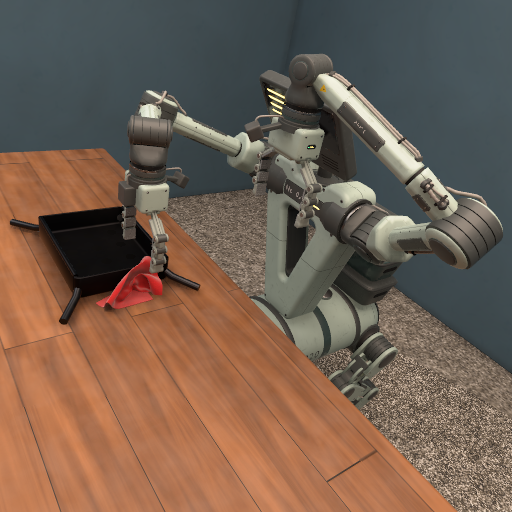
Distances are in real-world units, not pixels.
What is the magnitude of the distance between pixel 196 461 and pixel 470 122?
197.2 centimetres

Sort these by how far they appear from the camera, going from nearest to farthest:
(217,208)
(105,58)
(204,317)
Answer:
(204,317) < (105,58) < (217,208)

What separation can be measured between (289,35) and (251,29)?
290 millimetres

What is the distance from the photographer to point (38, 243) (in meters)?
1.047

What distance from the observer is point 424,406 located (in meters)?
1.873

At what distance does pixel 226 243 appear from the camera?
2.669 meters

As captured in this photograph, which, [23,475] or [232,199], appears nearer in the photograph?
[23,475]

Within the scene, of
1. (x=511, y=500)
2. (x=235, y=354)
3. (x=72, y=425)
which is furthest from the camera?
(x=511, y=500)

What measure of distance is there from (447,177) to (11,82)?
207.5 cm

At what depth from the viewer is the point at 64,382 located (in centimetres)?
74.1

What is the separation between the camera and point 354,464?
2.335 ft

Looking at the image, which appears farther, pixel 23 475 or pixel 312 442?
pixel 312 442

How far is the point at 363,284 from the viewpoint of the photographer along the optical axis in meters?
1.382

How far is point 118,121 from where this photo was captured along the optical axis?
254.7 centimetres

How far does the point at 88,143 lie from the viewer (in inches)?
99.04

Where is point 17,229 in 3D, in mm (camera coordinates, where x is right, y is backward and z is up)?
(-547, -1078, 61)

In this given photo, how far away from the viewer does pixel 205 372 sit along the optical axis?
0.814 meters

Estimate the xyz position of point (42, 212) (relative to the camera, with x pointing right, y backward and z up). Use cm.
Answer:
(-52.8, -116.1, 10.7)

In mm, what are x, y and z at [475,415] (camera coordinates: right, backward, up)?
(880, -1883, -639)

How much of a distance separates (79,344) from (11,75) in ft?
6.027

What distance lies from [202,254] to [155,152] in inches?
15.08

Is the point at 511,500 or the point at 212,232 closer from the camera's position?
the point at 511,500

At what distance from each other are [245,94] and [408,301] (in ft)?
5.195
